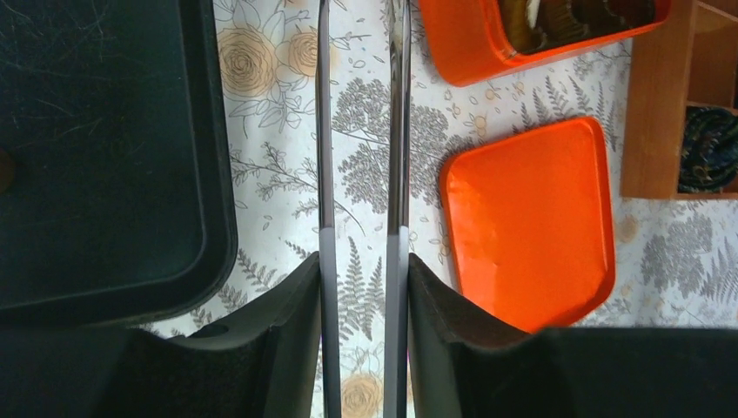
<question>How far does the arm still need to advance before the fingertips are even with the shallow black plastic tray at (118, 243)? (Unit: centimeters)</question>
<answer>Approximately 3.2 centimeters.</answer>
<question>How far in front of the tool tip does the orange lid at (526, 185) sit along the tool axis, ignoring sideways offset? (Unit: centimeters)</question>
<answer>14.1 centimeters ahead.</answer>
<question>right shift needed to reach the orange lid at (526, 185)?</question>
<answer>yes</answer>
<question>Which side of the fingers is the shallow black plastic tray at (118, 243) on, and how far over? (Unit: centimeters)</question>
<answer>13.2 centimeters to the left, approximately.</answer>
